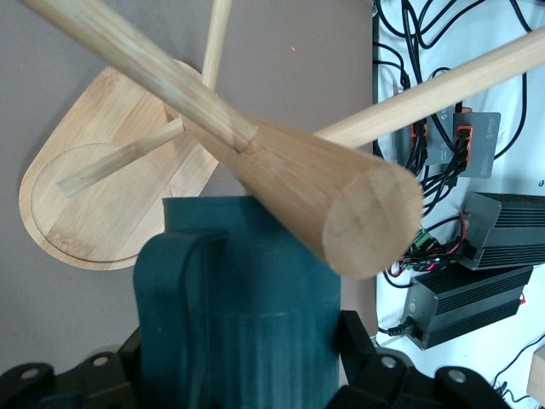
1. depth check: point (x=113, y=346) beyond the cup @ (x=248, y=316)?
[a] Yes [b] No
a
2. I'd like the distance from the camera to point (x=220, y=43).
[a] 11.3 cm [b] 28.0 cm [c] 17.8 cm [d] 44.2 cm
c
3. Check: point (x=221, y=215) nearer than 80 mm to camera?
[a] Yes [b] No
b
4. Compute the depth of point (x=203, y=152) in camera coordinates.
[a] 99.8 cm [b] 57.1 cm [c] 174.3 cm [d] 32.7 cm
d
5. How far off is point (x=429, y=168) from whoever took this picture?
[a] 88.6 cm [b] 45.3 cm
b
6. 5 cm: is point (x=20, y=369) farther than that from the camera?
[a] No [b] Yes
b
